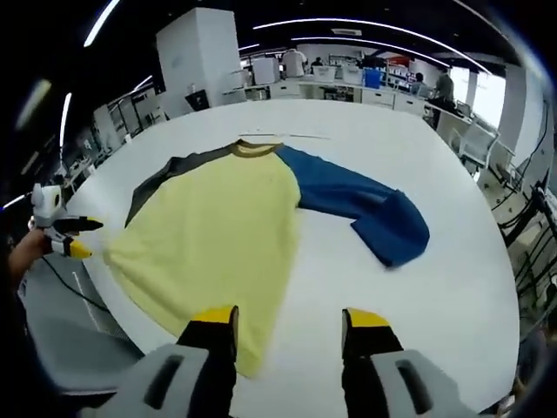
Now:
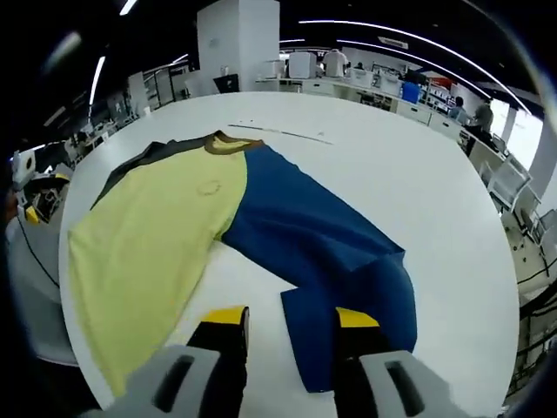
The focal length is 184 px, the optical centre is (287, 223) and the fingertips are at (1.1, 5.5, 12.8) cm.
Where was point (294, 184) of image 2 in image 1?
[327, 169]
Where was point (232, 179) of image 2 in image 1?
[279, 173]
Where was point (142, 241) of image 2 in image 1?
[217, 235]
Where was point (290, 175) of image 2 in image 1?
[319, 164]
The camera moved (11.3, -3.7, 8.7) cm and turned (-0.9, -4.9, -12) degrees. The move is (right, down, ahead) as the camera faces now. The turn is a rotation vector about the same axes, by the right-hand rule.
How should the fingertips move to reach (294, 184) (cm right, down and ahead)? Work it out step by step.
In image 1: (327, 169)
Lens distortion: small
With the camera's turn undone = (327, 169) rotated by (0.9, 4.9, 12) degrees = (355, 176)
Disparity in x = 355 - 294 = 61 px
Pixels from centre = 355 - 287 = 68 px
Depth = (focal length * move right - pixels from centre * move ahead) / disparity = (184 * 11.3 - 68 * 8.7) / 61 = (2079.2 - 591.6) / 61 = 1487.6 / 61 = 24.4 cm
Right of the camera = (x - centre x) * depth / focal length = (294 - 287) * 24.4 / 184 = 0.9 cm
Down from the camera = (y - centre y) * depth / focal length = (184 - 223) * 24.4 / 184 = -5.2 cm
From the fingertips = (right, down, depth) - fingertips = (0.9, -5.2, 24.4) - (1.1, 5.5, 12.8) = (-0.2, -10.7, 11.6) cm
Between the fingers? no
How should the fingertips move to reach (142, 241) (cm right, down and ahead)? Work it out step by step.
In image 1: (217, 235)
Lens distortion: too large to triangulate
Depth by eye: about 17.6 cm
Right of the camera: about -18.2 cm
Down from the camera: about 2.3 cm
From the fingertips = (right, down, depth) - fingertips = (-18.2, 2.3, 17.6) - (1.1, 5.5, 12.8) = (-19.3, -3.2, 4.8) cm
Between the fingers? no
